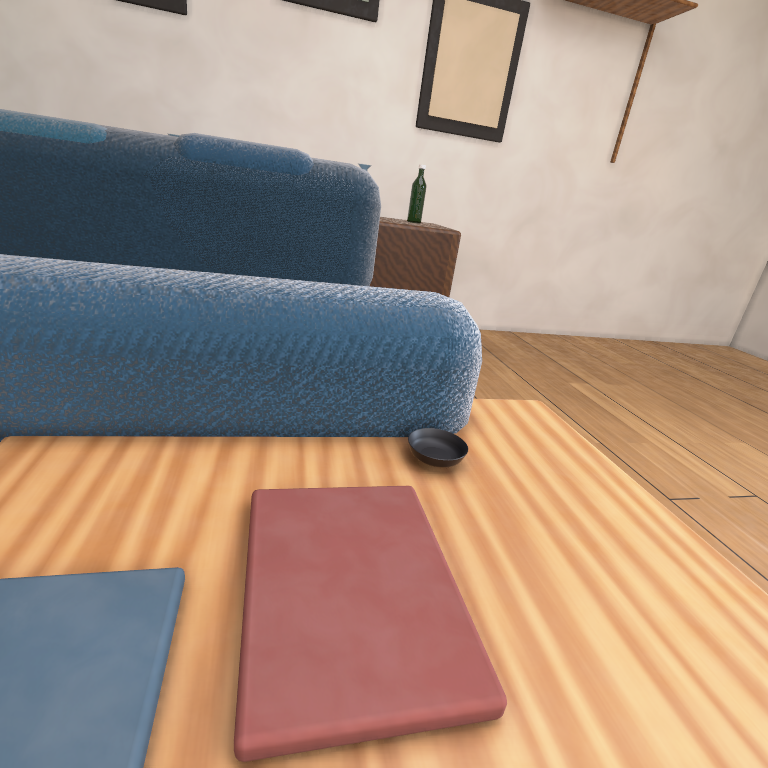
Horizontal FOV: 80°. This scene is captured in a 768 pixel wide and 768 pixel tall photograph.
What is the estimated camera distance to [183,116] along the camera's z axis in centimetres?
241.0

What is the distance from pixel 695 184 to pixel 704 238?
1.401ft

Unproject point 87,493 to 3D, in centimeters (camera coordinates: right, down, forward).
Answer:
(-37.5, 13.8, 57.1)

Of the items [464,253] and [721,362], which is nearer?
[464,253]

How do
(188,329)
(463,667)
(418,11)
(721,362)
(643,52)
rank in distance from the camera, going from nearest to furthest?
(463,667) < (188,329) < (418,11) < (643,52) < (721,362)

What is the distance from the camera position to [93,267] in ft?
2.22

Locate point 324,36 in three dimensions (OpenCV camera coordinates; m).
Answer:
(-0.316, -1.843, 2.399)

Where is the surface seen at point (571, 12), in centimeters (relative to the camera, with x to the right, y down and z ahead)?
(107.8, -213.6, 260.0)

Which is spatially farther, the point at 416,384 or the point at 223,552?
the point at 416,384

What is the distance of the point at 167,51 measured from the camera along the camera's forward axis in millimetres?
2286

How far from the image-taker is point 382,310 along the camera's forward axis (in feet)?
2.46

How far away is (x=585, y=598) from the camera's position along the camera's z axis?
52.0cm

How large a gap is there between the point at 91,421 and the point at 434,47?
275.2 centimetres

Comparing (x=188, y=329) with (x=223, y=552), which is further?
(x=188, y=329)

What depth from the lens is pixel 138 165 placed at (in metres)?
1.59

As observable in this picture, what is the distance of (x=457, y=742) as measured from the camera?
1.195 ft

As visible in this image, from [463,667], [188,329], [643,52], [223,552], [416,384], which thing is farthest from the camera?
[643,52]

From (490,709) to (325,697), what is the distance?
0.446ft

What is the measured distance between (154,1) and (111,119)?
58.8 cm

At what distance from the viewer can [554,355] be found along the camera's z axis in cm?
294.9

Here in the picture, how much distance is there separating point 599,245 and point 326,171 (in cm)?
231.2

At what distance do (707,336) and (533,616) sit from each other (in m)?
4.24

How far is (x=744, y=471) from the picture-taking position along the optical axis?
1.81 m
